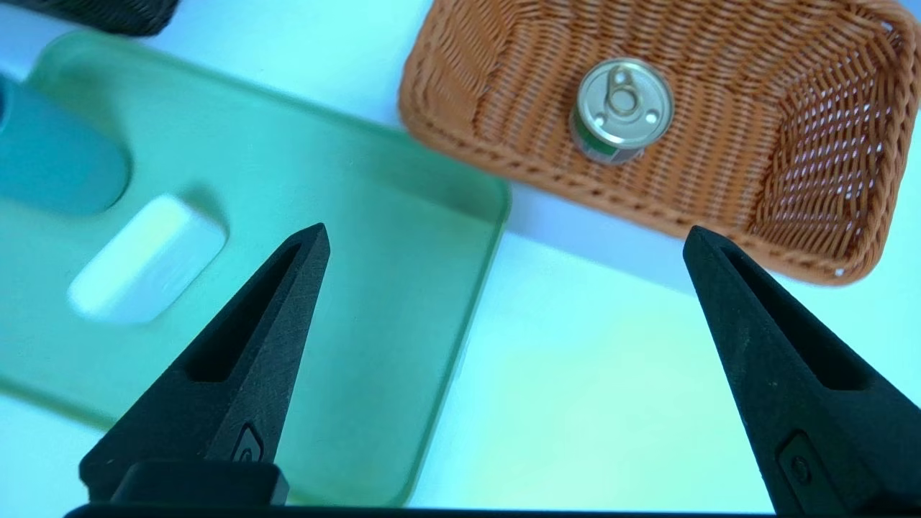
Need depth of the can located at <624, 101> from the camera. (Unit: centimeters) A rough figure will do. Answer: around 32 cm
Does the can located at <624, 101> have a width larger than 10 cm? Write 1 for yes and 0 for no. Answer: 0
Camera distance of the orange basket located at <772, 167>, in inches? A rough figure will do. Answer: around 14 in
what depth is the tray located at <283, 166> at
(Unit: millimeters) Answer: around 352 mm
